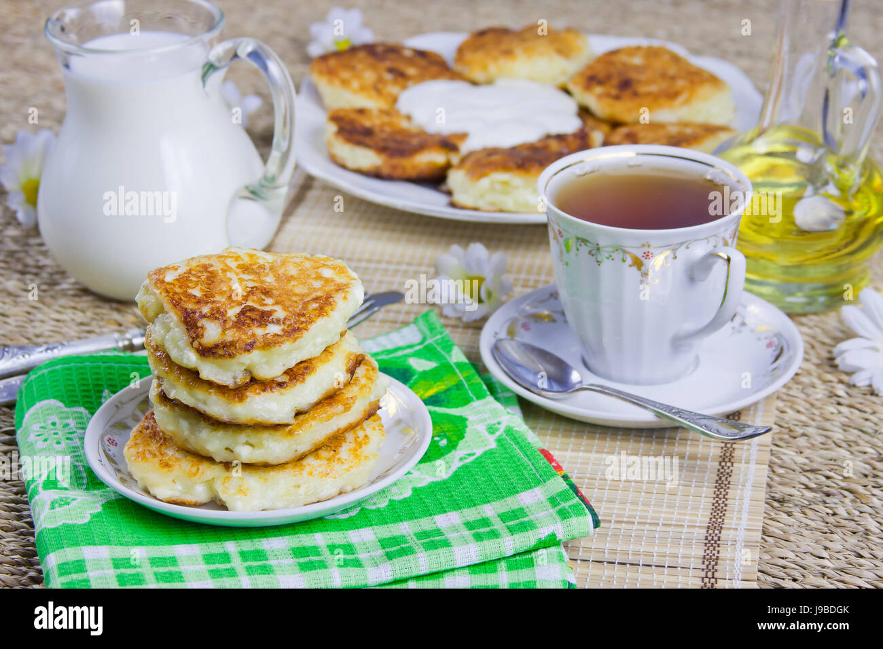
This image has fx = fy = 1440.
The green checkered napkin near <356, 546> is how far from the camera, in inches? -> It's about 21.2 in away.
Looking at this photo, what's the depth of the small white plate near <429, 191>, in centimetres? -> Somewhere near 79.8 cm.
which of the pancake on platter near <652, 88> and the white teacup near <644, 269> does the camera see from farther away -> The pancake on platter.
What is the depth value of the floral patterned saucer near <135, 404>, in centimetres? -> Approximately 59.3 cm.
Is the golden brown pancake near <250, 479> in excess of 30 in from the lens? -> no
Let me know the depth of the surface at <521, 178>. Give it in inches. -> Looks like 30.0 in.
